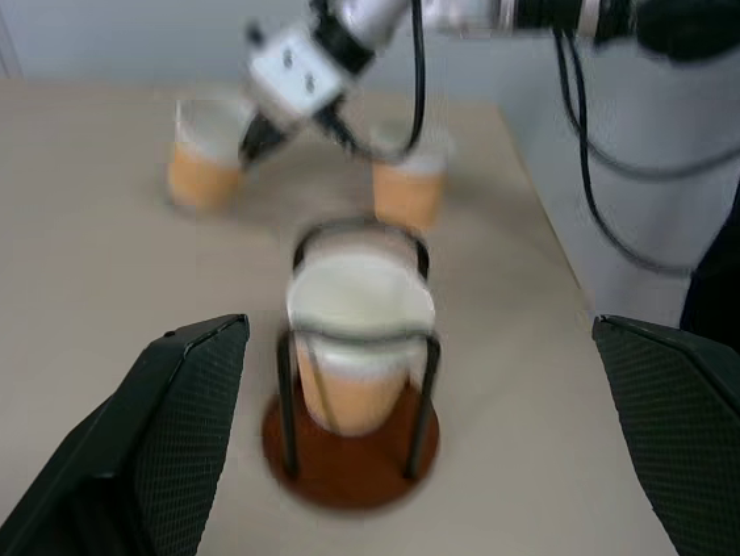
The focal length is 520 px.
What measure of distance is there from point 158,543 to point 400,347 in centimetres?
16.3

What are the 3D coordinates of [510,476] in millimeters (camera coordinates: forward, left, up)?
(292, -81, -114)

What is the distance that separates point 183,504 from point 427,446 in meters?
0.238

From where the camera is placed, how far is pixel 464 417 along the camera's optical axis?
0.320m

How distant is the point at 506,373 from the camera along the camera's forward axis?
34.7 centimetres

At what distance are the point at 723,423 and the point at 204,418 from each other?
0.073m

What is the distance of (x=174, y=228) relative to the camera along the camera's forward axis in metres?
0.452

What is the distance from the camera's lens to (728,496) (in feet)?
0.215

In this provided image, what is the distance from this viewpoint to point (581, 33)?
35.0 cm

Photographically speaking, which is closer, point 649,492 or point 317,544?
point 649,492

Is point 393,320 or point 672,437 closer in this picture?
point 672,437

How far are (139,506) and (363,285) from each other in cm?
22.1

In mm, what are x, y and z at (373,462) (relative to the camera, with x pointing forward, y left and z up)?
(280, -2, -102)

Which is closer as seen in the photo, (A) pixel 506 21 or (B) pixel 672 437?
(B) pixel 672 437

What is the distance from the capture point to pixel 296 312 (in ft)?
0.850

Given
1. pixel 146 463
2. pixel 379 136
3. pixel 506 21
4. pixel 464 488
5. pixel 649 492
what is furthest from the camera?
pixel 379 136

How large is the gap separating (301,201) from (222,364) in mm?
415

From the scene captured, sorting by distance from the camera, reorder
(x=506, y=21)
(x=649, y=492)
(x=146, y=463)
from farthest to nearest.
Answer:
(x=506, y=21) > (x=649, y=492) > (x=146, y=463)

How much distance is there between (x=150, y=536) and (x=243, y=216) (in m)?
0.426

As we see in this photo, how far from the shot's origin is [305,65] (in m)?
0.335

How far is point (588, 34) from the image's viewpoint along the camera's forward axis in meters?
0.349

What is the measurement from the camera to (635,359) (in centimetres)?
8.9

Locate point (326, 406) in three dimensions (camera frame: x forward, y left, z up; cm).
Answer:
(26.8, 2.3, -6.8)
